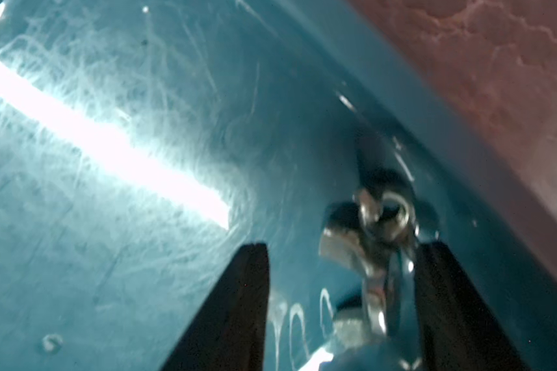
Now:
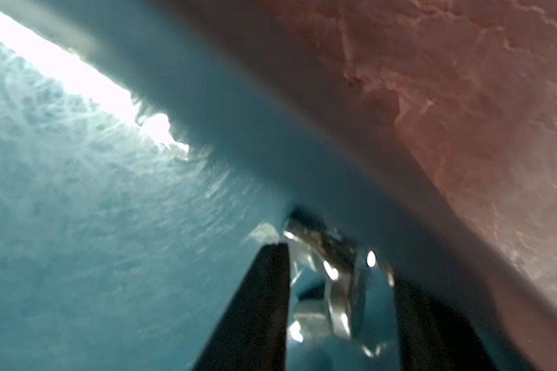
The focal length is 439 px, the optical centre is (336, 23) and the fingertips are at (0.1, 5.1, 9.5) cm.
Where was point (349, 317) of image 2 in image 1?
[386, 322]
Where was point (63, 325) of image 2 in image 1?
[125, 317]
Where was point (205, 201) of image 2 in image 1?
[256, 199]
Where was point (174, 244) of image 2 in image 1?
[227, 241]
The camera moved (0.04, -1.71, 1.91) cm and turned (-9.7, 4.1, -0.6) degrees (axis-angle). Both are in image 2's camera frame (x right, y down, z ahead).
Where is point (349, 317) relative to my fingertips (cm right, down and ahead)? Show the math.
Match in image 1: (386, 322)
Lens distortion: small
With the camera's turn undone = (386, 322) rotated by (9.7, -4.1, 0.6) degrees = (349, 223)
Disparity in y = 223 − 317 = -94 px
Pixels from centre = 223 − 23 = 200 px
Depth = (focal length × move down − pixels from centre × move ahead) ÷ disparity = (439 × (-1.71) − 200 × 1.91) ÷ (-94) = (-750.69 − 382) ÷ (-94) = -1132.69 ÷ (-94) = 12.0 cm
Right of the camera ≈ 0.4 cm
Down from the camera ≈ 7.5 cm
Offset = (right, down, depth) − fingertips = (0.4, 7.5, 12.0) − (0.1, 5.1, 9.5) = (0.3, 2.4, 2.5) cm
Between the fingers? no
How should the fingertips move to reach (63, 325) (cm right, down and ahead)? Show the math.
Match in image 1: (125, 317)
Lens distortion: small
With the camera's turn undone = (125, 317) rotated by (9.7, -4.1, 0.6) degrees = (104, 225)
Disparity in y = 225 − 325 = -100 px
Pixels from centre = 225 − 23 = 202 px
Depth = (focal length × move down − pixels from centre × move ahead) ÷ disparity = (439 × (-1.71) − 202 × 1.91) ÷ (-100) = (-750.69 − 385.82) ÷ (-100) = -1136.51 ÷ (-100) = 11.4 cm
Right of the camera ≈ -7.1 cm
Down from the camera ≈ 7.4 cm
Offset = (right, down, depth) − fingertips = (-7.1, 7.4, 11.4) − (0.1, 5.1, 9.5) = (-7.2, 2.3, 1.9) cm
Between the fingers? no
